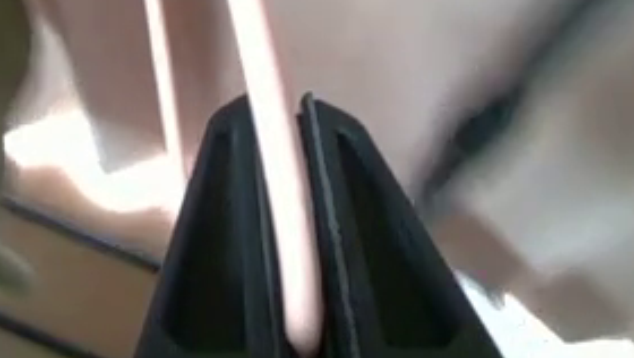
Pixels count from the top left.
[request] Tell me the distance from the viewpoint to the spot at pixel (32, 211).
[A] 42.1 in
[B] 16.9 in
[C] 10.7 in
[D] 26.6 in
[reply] A
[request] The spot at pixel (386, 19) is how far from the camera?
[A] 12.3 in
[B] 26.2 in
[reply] B
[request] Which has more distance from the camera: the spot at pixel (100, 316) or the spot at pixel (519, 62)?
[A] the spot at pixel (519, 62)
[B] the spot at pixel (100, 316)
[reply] B
